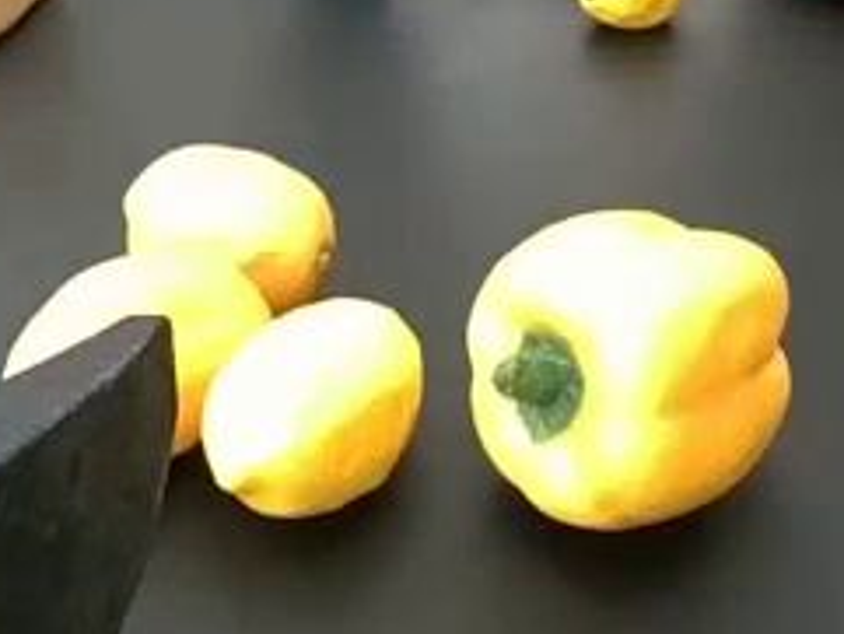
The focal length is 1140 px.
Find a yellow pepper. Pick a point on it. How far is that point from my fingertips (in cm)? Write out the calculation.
Where the fingertips would meet: at (570, 364), depth ≈ 11.0 cm
Yellow pepper: at (632, 366), depth ≈ 27.4 cm
Ahead = object depth - fingertip depth = 27.4 - 11.0 = 16.4 cm
Right of the fingertips ≈ 3.0 cm
Down from the fingertips ≈ 2.9 cm
Distance = sqrt(ahead^2 + right^2 + down^2) = sqrt(16.4^2 + 3.0^2 + 2.9^2) = 16.9 cm
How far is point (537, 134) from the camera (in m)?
0.513
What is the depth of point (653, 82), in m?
0.563
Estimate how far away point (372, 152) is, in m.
0.500
